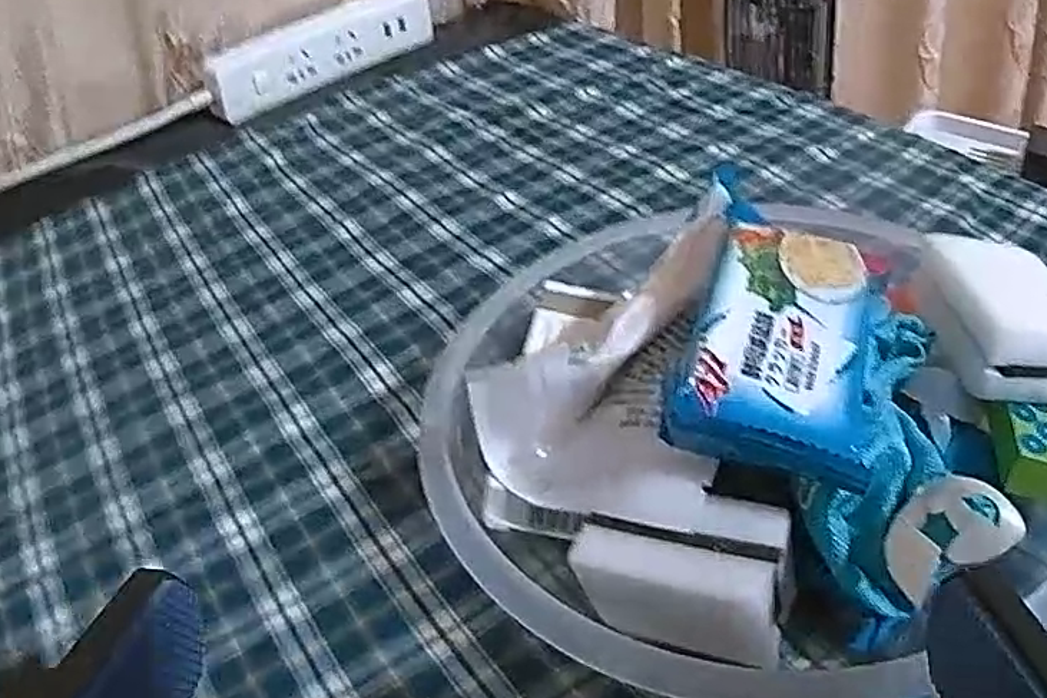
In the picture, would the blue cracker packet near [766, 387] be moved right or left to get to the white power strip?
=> Left.
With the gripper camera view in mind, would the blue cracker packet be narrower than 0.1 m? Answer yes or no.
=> Yes.
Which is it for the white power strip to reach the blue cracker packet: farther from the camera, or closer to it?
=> Closer.
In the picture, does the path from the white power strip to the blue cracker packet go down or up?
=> Down.
